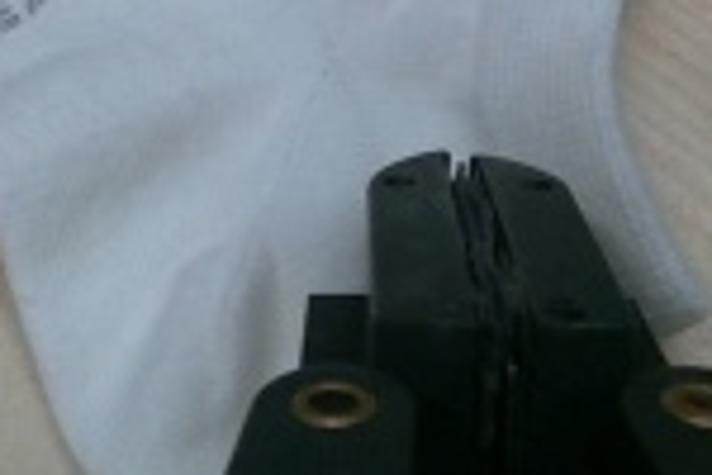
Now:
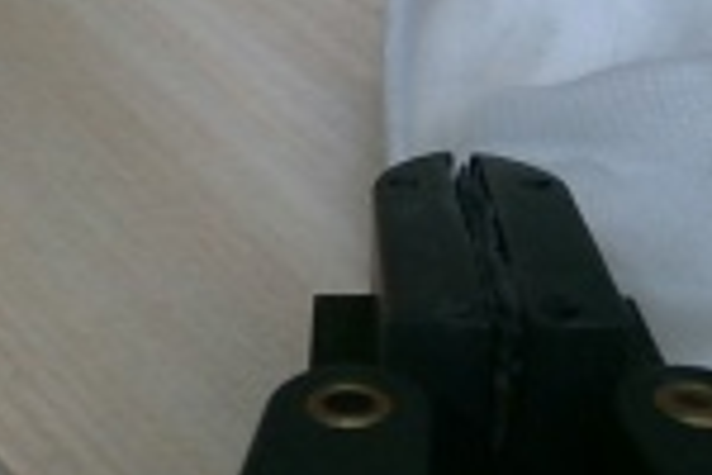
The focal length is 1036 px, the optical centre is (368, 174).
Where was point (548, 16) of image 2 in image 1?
out of view
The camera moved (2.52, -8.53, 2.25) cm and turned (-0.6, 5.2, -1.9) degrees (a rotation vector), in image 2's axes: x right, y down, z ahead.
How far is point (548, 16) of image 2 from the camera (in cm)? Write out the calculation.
Match in image 1: out of view, so can't triangulate
Depth by eye ≈ 12.4 cm
